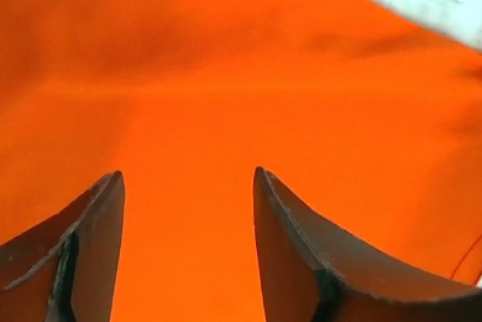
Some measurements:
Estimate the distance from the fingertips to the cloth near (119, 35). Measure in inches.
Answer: ~3.0 inches
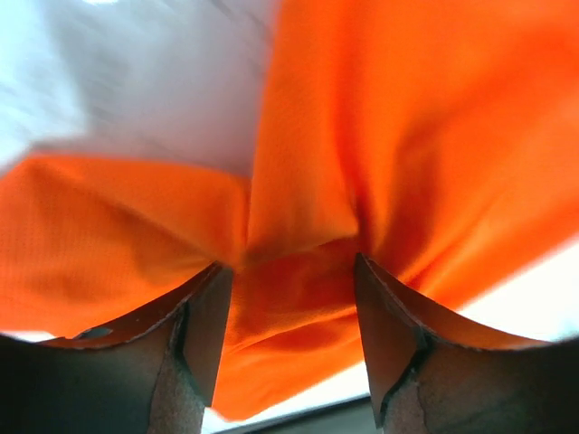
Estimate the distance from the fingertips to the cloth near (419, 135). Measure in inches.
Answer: ~2.8 inches
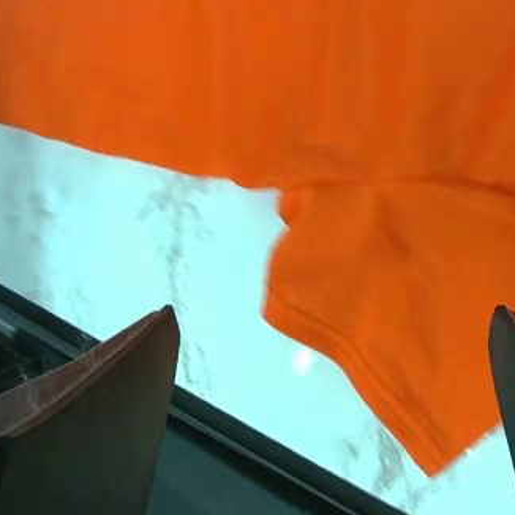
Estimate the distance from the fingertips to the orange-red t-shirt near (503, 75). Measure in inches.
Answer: ~5.8 inches
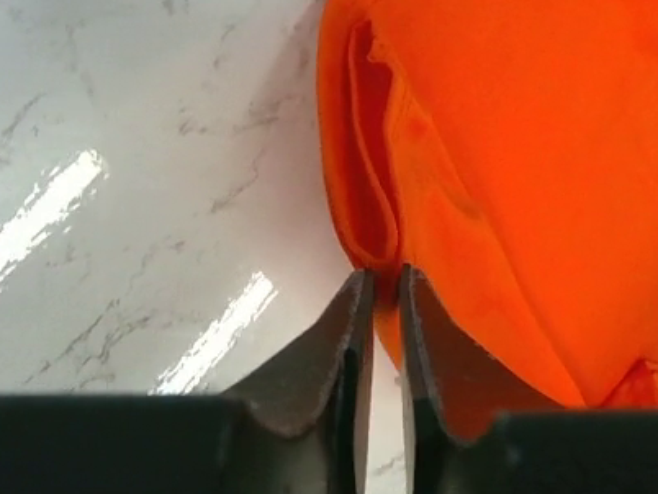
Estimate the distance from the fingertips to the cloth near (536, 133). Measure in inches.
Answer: ~7.4 inches
